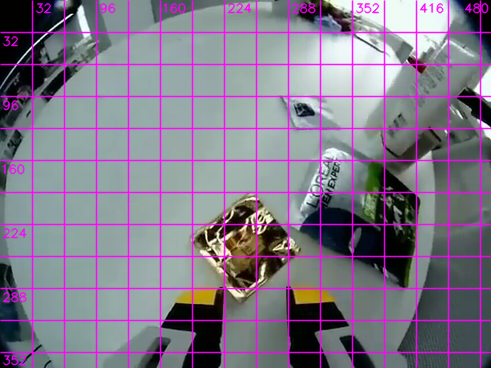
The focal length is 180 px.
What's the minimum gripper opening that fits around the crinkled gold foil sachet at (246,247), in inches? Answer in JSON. {"value_in": 2.5}
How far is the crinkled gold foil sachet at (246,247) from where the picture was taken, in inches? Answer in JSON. {"value_in": 5.4}
